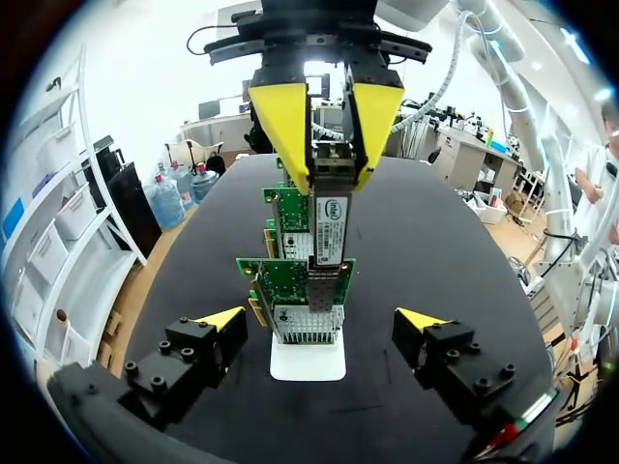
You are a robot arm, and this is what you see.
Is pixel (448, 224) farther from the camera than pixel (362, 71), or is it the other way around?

Pixel (448, 224).

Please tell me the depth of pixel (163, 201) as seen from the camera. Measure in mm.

About 1348 millimeters.

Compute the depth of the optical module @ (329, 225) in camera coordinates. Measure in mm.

About 86 millimeters.

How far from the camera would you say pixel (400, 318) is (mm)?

About 98 millimeters.

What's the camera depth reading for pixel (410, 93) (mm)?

About 2178 millimeters.

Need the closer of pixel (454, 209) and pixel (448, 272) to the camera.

Pixel (448, 272).

